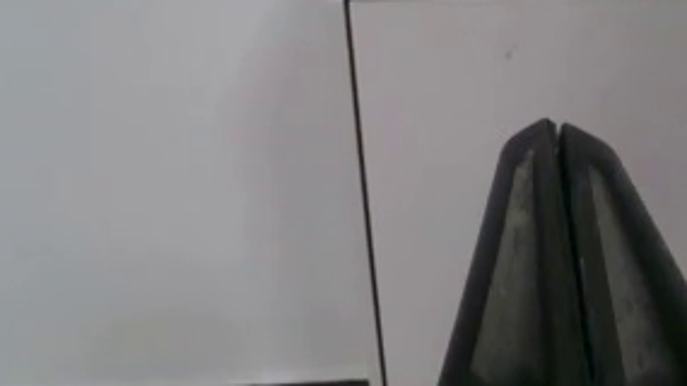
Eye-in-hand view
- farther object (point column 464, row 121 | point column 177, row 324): point column 177, row 324
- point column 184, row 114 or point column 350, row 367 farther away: point column 350, row 367
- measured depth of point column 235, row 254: 1.040 metres
